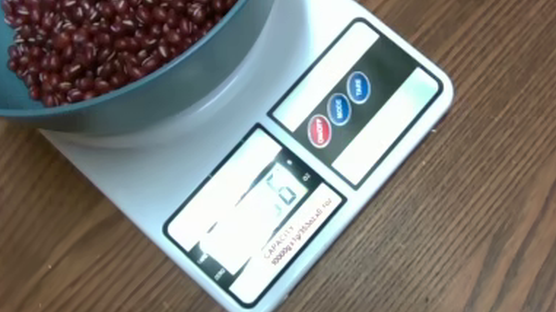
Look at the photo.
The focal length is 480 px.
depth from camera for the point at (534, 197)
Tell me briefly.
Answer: The camera depth at the point at (534, 197) is 22.2 centimeters.
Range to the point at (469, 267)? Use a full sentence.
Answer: Looking through the camera, the point at (469, 267) is about 21.6 centimeters away.
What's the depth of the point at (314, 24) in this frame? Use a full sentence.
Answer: The photo places the point at (314, 24) at a depth of 23.9 centimeters.
